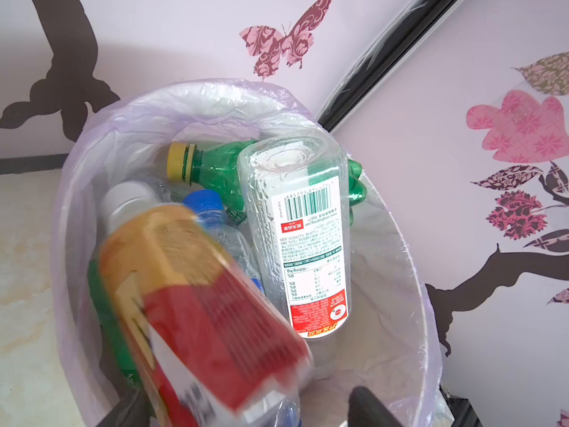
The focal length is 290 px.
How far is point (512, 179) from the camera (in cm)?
55.3
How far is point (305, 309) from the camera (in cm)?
21.2
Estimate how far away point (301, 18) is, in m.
0.48
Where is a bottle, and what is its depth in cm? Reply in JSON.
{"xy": [293, 174], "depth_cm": 18.6}
